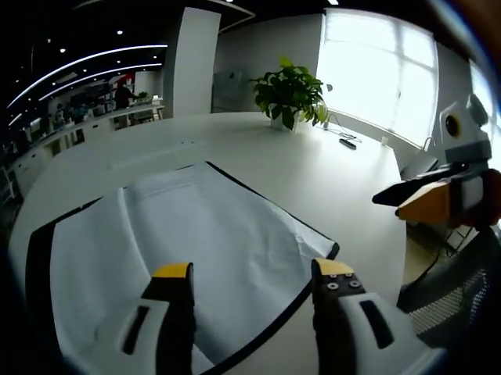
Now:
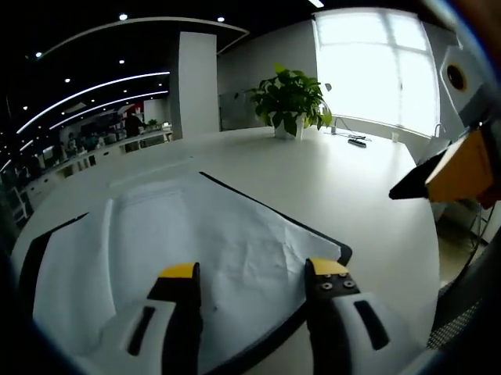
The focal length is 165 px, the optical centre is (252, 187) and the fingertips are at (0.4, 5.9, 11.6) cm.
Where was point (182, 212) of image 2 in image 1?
[199, 205]
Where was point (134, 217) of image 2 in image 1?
[152, 210]
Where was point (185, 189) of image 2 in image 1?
[198, 182]
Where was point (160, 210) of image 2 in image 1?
[177, 203]
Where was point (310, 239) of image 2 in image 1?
[310, 235]
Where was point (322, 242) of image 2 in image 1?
[318, 238]
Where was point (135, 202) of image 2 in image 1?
[152, 194]
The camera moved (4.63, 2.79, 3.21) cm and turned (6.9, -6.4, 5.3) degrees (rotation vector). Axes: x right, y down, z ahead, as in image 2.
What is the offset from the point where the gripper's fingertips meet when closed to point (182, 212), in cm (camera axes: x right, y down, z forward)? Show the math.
Match in image 1: (199, 205)
Lens distortion: too large to triangulate
Estimated depth ~ 19.0 cm
Right of the camera ~ -8.6 cm
Down from the camera ~ 3.0 cm
From the fingertips = (right, down, depth) - fingertips = (-8.6, 3.0, 19.0) - (0.4, 5.9, 11.6) = (-9.0, -2.9, 7.4) cm
Is that point where the fingertips would close? no
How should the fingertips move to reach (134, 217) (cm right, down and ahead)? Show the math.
Match in image 1: (152, 210)
Lens distortion: too large to triangulate
Estimated depth ~ 17.1 cm
Right of the camera ~ -15.3 cm
Down from the camera ~ 3.9 cm
From the fingertips = (right, down, depth) - fingertips = (-15.3, 3.9, 17.1) - (0.4, 5.9, 11.6) = (-15.7, -2.0, 5.5) cm
Is that point where the fingertips would close? no
